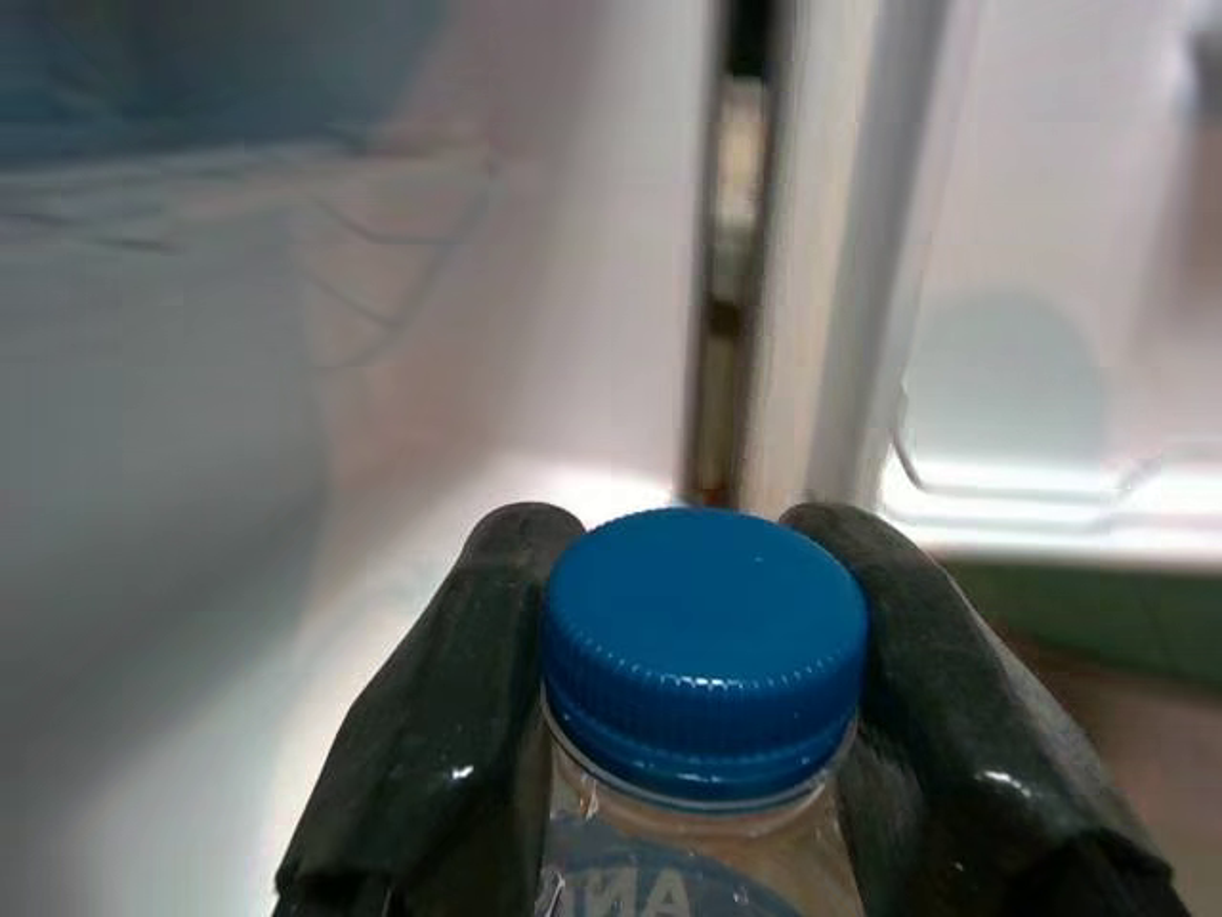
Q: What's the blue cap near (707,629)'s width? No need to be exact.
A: 1 in.
